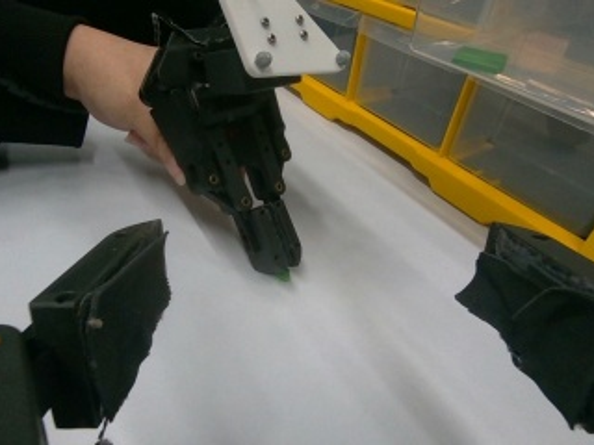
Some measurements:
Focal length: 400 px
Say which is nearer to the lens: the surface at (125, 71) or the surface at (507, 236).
The surface at (507, 236)
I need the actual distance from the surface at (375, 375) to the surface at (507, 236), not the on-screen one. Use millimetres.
Roughly 131 mm
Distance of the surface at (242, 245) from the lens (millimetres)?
Roughly 265 mm
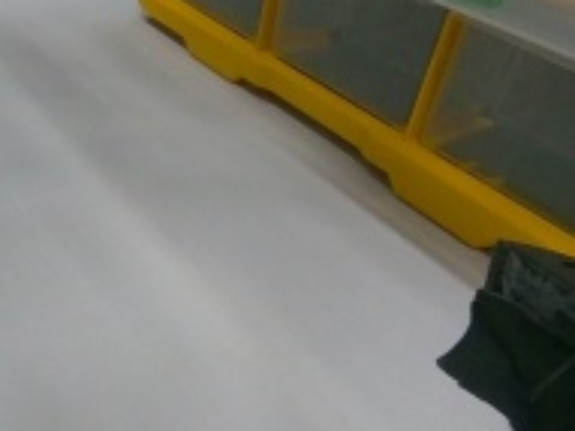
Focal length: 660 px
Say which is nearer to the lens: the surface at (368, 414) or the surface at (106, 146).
The surface at (368, 414)
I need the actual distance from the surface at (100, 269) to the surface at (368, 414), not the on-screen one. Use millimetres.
Roughly 119 mm
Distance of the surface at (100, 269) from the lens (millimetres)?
Roughly 265 mm
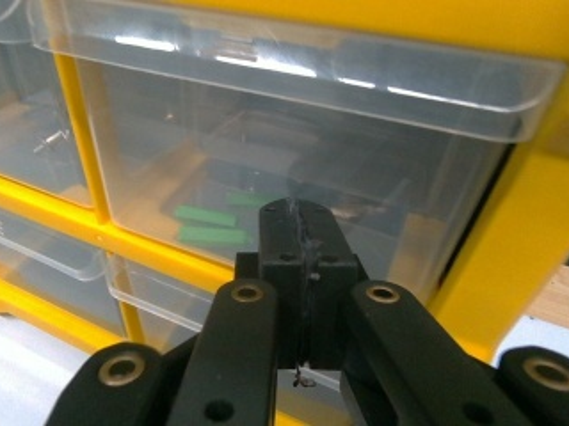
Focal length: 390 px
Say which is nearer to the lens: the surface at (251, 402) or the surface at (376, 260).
The surface at (251, 402)
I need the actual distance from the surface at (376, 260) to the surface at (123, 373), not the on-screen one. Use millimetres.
Roughly 64 mm
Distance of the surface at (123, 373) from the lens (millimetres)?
Roughly 59 mm
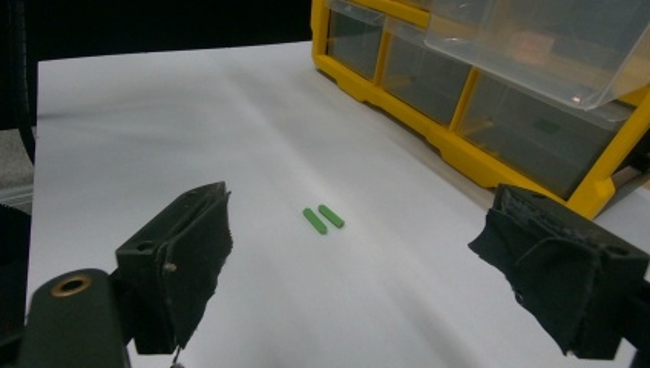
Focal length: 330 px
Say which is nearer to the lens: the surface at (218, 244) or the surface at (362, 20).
The surface at (218, 244)
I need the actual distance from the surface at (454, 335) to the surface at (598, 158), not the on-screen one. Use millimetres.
Roughly 158 mm
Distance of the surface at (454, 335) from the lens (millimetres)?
Roughly 192 mm
